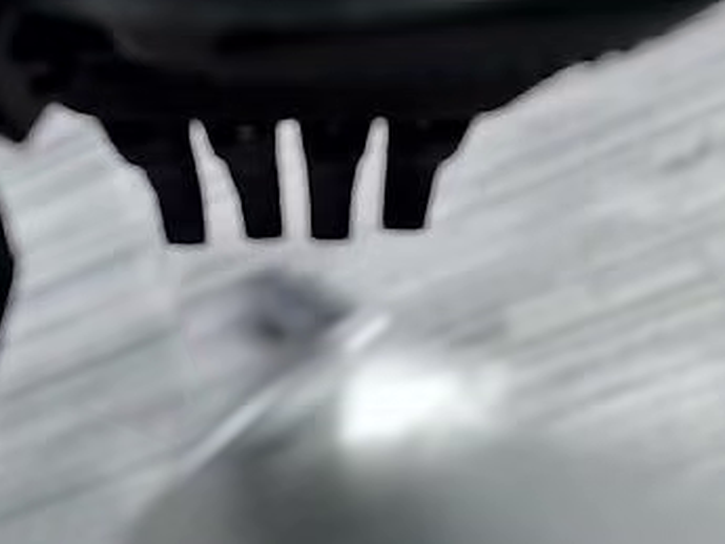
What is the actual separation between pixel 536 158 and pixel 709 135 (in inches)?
5.74

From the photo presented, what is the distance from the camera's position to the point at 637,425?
567 millimetres

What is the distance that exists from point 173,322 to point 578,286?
0.406 metres

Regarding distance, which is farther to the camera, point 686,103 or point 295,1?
point 686,103

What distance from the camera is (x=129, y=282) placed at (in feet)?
2.249

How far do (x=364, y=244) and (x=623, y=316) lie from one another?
0.793 feet

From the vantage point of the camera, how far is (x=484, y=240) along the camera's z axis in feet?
1.999

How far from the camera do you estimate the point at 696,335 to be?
0.570 meters

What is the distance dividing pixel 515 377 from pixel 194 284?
33.8 centimetres

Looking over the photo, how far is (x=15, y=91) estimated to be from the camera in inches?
2.52

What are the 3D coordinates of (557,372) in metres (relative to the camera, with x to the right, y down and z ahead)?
(0.173, 0.090, 0.582)

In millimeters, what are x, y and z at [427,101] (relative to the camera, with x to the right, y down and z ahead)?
(8, -20, 76)

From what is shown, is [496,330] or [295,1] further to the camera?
[496,330]

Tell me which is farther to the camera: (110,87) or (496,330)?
(496,330)

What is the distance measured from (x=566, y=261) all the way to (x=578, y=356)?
8.5cm

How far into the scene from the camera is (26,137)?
0.071 metres

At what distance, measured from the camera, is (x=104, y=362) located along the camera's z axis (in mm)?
678

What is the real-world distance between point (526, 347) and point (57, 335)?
1.664 feet

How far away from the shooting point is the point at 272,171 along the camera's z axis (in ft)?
0.397

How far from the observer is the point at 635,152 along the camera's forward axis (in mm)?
595

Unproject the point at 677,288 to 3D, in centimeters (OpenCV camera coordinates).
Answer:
(27.3, 1.4, 57.7)
